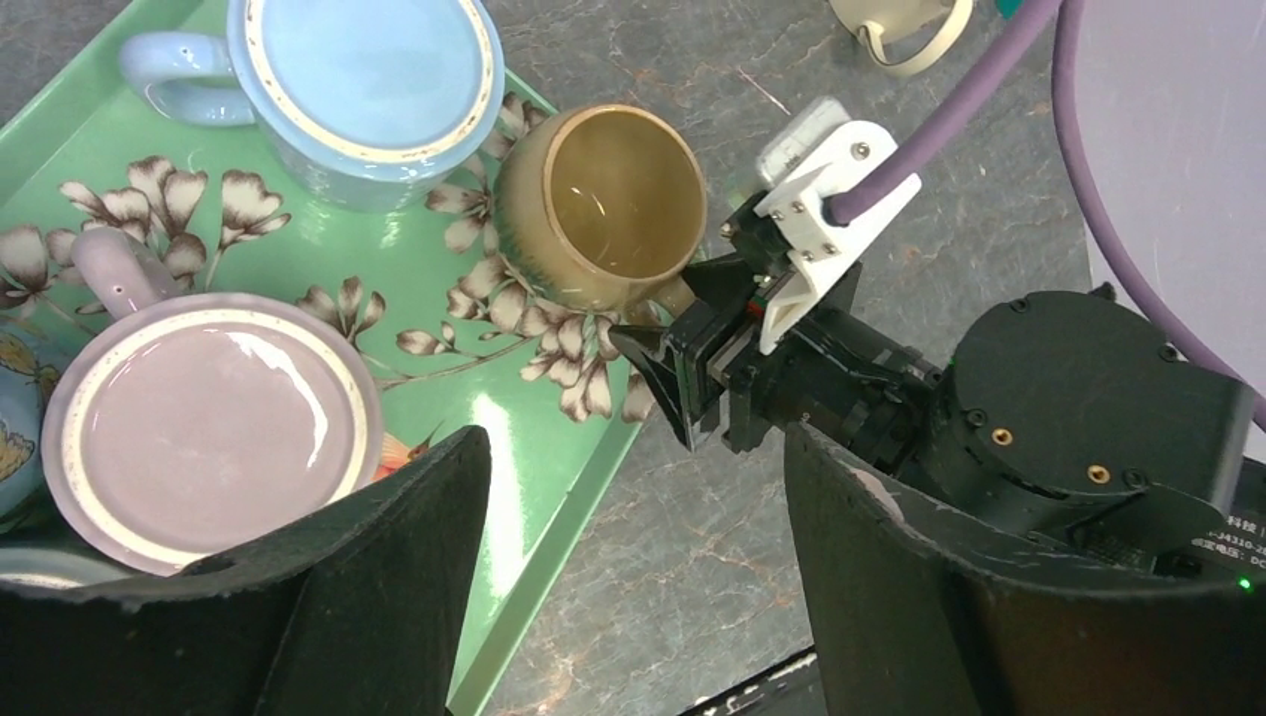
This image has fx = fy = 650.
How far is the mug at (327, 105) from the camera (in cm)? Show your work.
Actual span ≈ 14.1 cm
Opposite edges: (153, 105), (499, 105)
Span in the image = 499 - 153 = 346 px
Depth = focal length × actual span / span in the image = 650 × 14.1 / 346 = 26.5 cm
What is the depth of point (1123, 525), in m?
0.172
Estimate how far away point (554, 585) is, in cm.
37.3
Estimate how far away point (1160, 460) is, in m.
0.151
